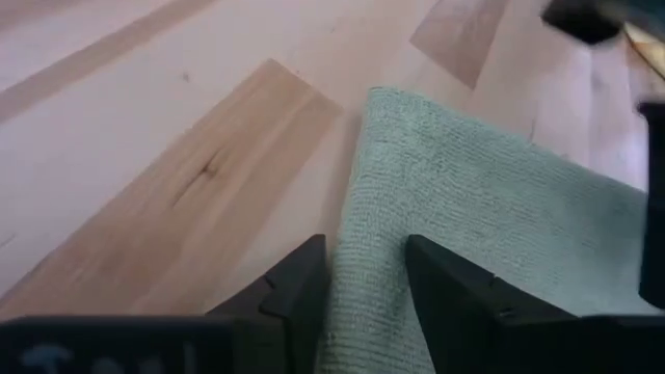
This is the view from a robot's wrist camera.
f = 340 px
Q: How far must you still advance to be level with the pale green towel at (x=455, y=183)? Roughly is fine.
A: 3 centimeters
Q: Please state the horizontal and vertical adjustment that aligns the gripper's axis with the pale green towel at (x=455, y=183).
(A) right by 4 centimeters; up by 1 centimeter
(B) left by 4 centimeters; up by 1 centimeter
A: A
